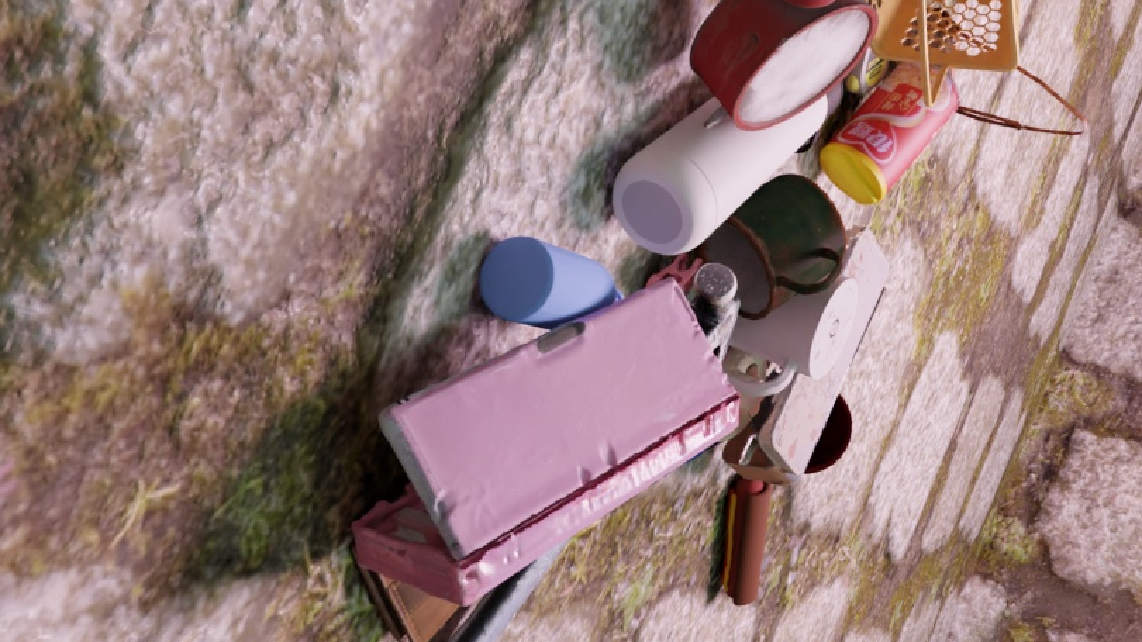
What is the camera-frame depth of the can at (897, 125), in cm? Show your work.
Edges: (945, 70), (840, 190)
True size parallel to the image plane ≈ 13.8 cm
Size in the image = √((945 − 840)² + (190 − 70)²) = 159 px
Focal length ≈ 1290 px
Depth = focal length × true size / size in the image = 1290 × 13.8 / 159 = 112.0 cm
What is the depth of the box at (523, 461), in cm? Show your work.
Edges: (355, 549), (721, 363)
True size parallel to the image plane ≈ 22.8 cm
Size in the image = √((721 − 355)² + (549 − 363)²) = 411 px
Depth = focal length × true size / size in the image = 1290 × 22.8 / 411 = 71.6 cm
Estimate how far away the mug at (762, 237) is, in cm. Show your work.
Edges: (738, 295), (841, 216)
True size parallel to the image plane ≈ 9.3 cm
Size in the image = √((841 − 738)² + (295 − 216)²) = 130 px
Depth = focal length × true size / size in the image = 1290 × 9.3 / 130 = 92.3 cm
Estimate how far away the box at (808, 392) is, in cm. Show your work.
Edges: (863, 230), (757, 478)
True size parallel to the image plane ≈ 23.1 cm
Size in the image = √((863 − 757)² + (478 − 230)²) = 270 px
Depth = focal length × true size / size in the image = 1290 × 23.1 / 270 = 110.4 cm
